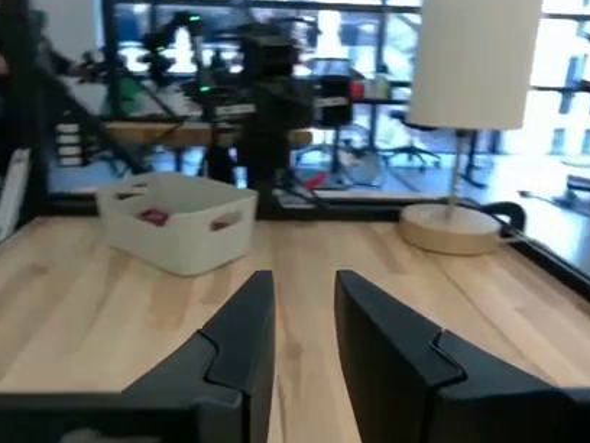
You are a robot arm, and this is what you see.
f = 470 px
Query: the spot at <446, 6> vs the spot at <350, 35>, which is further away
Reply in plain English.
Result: That's the spot at <350, 35>.
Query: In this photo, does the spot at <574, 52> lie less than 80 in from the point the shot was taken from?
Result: no
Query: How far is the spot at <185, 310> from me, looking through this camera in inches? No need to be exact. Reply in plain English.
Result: Maybe 19 in.
